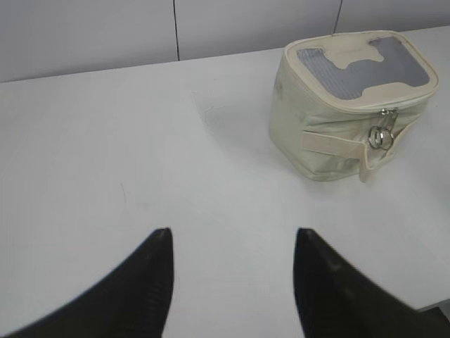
**need to line the fingers up with the bag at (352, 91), which way, left or right? Return JSON.**
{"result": "right"}

**how far do the fingers have to go forward to get to the bag
[cm] Return JSON.**
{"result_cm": 30.5}

